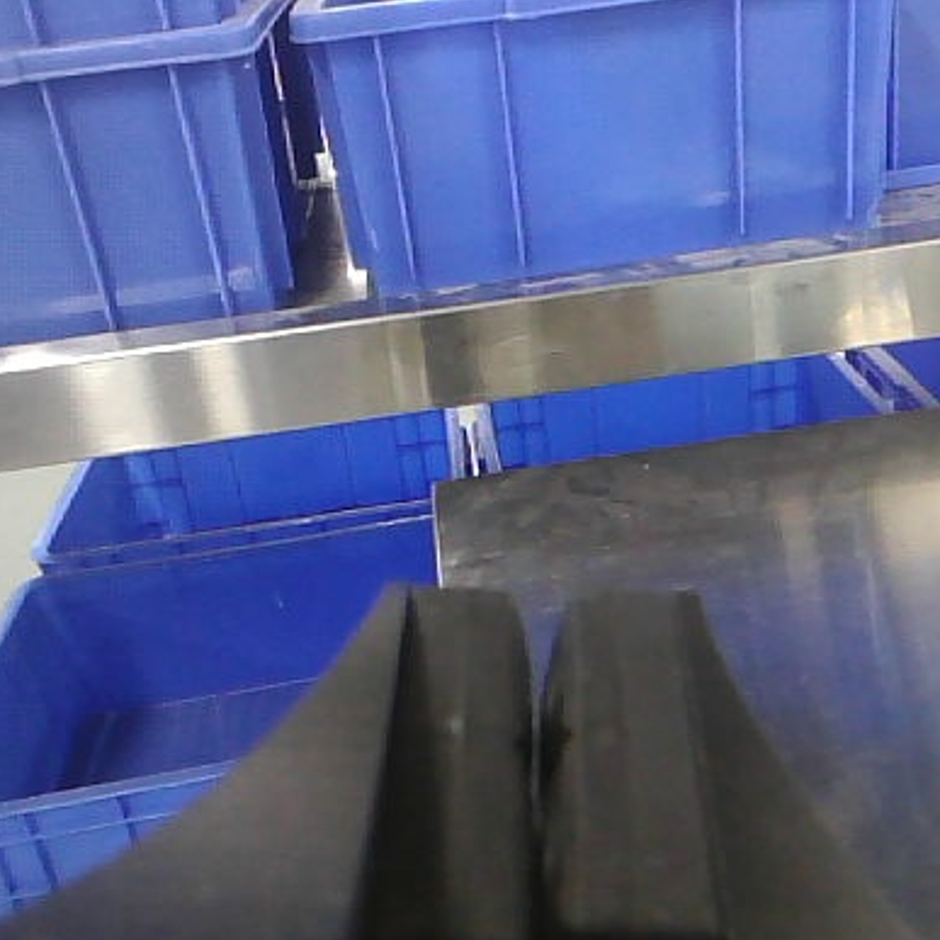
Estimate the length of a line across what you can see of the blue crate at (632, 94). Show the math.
True size ~ 31.8 cm
Endpoints: (328, 131), (888, 64)
Size in the image = sqrt((888 - 328)**2 + (131 - 64)**2) = 564 px
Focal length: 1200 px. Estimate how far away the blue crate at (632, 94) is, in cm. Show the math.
Distance from the camera = focal length * true size / size in the image = 1200 * 31.8 / 564 = 67.7 cm
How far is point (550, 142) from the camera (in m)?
0.680
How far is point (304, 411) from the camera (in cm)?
66.3
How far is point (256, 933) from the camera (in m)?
0.064
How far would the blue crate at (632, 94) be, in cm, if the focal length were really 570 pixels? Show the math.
Distance from the camera = focal length * true size / size in the image = 570 * 31.8 / 564 = 32.1 cm
